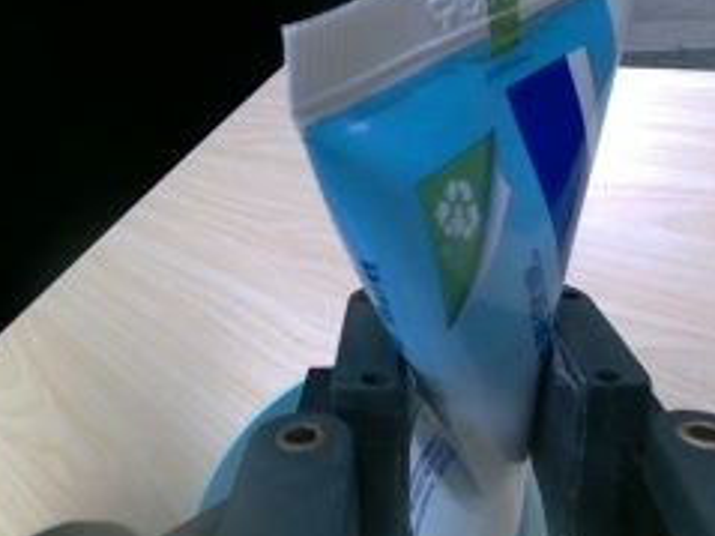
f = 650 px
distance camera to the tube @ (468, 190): 6.8 cm
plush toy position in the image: no plush toy in view
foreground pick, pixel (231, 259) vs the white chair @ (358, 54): can't see any white chair
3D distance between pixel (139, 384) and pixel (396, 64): 35.2 cm
